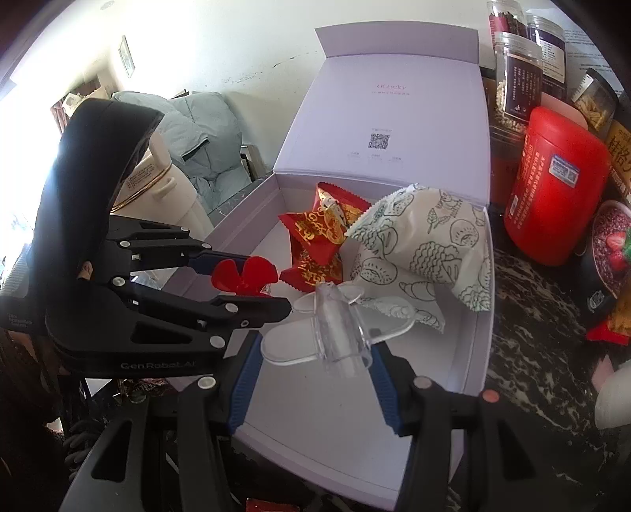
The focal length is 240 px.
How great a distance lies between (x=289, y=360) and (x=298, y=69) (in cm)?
63.8

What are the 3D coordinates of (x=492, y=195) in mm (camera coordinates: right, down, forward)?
(219, -94, 225)

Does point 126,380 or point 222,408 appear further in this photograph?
point 126,380

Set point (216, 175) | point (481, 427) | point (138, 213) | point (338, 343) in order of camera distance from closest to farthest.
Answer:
1. point (481, 427)
2. point (338, 343)
3. point (138, 213)
4. point (216, 175)

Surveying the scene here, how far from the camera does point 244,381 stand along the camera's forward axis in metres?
0.083

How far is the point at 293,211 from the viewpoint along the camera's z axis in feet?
0.942

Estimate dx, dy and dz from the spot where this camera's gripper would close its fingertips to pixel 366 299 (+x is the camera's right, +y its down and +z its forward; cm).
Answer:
(3.6, -1.8, 3.6)

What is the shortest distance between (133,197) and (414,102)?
28.9 cm

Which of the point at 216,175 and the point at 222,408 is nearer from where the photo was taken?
the point at 222,408

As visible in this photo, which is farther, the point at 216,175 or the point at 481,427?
the point at 216,175

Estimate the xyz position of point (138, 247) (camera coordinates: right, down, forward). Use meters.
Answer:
(-0.108, -0.016, 0.121)

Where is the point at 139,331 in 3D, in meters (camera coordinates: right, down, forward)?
(-0.071, 0.024, 0.079)

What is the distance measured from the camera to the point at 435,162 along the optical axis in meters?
0.183

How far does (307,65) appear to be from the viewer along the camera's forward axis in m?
0.418

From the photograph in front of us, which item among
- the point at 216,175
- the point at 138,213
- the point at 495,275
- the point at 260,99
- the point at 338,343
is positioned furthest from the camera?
the point at 216,175

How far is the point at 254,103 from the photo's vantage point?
61.7cm

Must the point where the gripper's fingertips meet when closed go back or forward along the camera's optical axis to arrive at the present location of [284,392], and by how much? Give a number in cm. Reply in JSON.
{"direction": "forward", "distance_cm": 3.0}

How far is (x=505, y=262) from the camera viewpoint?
192mm

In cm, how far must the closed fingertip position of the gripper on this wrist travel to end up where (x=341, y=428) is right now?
6.9

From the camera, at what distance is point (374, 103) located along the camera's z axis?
21.5 cm

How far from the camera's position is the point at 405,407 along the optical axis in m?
0.067

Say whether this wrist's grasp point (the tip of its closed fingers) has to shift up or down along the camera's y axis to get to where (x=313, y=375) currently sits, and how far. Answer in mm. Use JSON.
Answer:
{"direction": "down", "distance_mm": 38}

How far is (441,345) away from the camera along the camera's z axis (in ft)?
0.514

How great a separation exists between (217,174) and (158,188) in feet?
2.299

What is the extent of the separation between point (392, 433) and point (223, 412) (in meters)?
0.117

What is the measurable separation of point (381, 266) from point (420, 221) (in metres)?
0.042

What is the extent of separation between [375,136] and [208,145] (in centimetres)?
65.8
